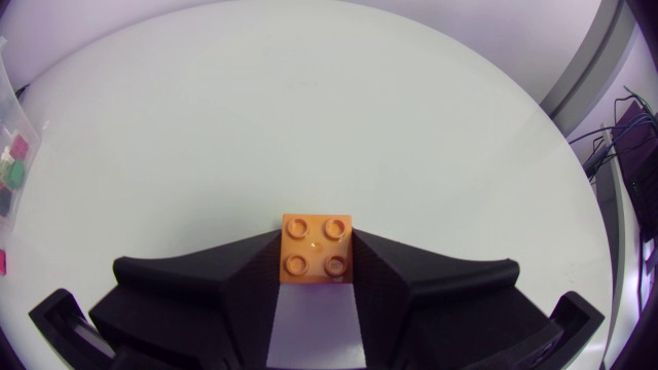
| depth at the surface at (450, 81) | 20 centimeters |
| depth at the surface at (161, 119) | 15 centimeters |
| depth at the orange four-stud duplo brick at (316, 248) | 9 centimeters |
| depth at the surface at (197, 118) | 15 centimeters |
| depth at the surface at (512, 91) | 22 centimeters |
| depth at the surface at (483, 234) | 12 centimeters |
